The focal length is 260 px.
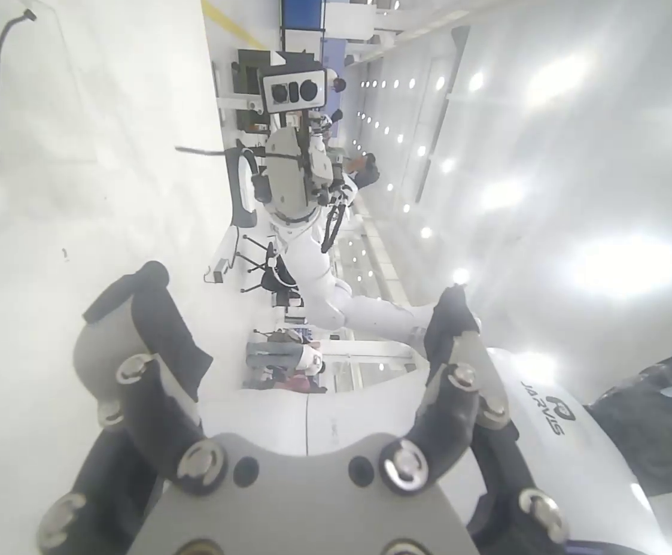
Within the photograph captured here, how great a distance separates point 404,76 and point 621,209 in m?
5.563

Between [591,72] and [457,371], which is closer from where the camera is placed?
[457,371]

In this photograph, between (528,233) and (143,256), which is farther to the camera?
(528,233)

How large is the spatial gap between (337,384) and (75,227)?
575.0 centimetres

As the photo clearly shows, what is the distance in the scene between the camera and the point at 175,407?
6.9cm

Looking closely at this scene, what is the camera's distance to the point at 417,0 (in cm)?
539.2

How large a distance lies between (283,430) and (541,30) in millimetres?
5491

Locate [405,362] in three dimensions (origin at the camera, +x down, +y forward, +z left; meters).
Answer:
(1.818, 5.824, -1.425)

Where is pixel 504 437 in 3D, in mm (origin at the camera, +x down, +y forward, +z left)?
(48, 84, -49)

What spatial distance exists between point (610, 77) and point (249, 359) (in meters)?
4.956

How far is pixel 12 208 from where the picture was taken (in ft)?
0.528

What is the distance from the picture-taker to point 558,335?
355.0cm

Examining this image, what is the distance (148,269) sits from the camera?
0.304ft

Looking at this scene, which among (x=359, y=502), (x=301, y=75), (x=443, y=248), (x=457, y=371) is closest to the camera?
(x=359, y=502)

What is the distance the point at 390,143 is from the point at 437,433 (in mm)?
7838

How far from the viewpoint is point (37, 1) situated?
0.173 meters

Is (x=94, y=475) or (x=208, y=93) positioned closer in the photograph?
(x=94, y=475)

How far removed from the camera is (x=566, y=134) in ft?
10.748

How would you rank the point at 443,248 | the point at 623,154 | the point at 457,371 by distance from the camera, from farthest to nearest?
the point at 443,248, the point at 623,154, the point at 457,371

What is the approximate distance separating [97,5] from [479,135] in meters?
5.684

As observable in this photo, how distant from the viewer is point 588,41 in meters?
3.121

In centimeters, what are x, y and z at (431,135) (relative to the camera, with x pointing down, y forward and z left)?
(-305.3, 604.8, -199.6)

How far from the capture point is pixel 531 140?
378.9cm
